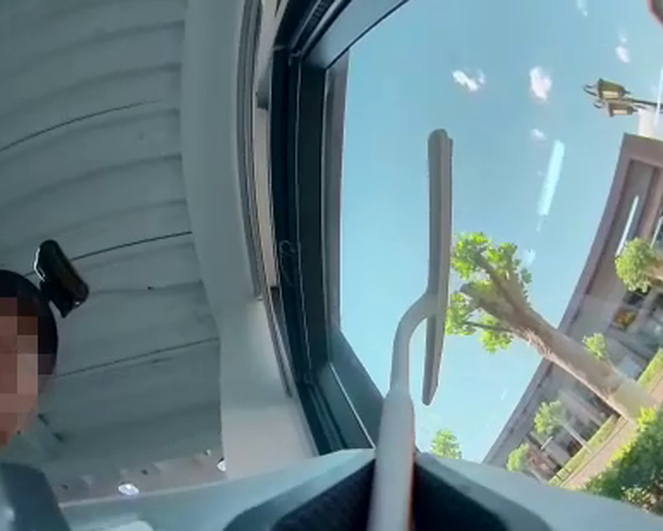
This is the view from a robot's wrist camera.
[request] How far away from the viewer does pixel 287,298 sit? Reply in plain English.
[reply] About 60.8 cm.
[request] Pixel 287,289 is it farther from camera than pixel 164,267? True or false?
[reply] false
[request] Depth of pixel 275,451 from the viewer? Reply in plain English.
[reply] 54.3 cm from the camera.
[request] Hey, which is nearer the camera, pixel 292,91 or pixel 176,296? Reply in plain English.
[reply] Going with pixel 292,91.
